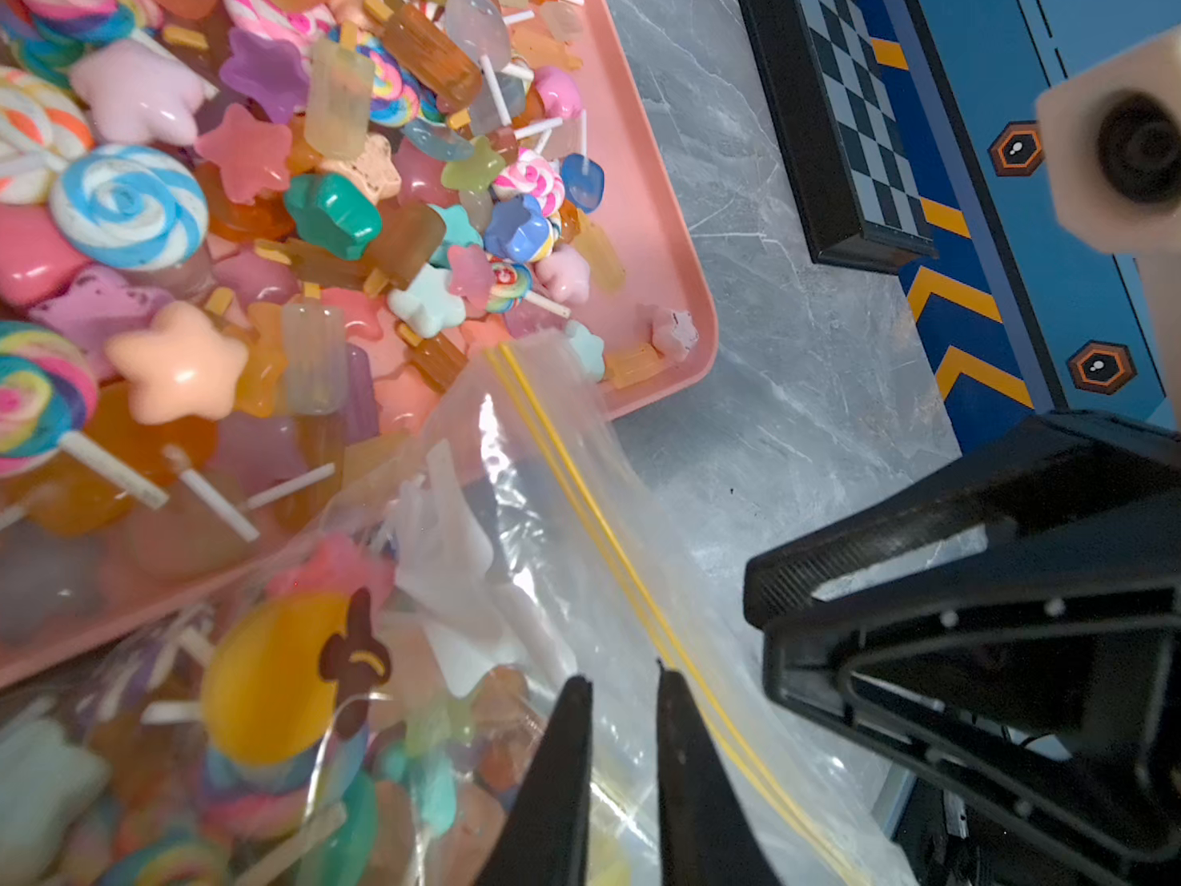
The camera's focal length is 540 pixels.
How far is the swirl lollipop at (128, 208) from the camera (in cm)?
11.8
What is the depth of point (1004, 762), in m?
0.099
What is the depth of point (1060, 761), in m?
0.101
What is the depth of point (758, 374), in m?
0.304
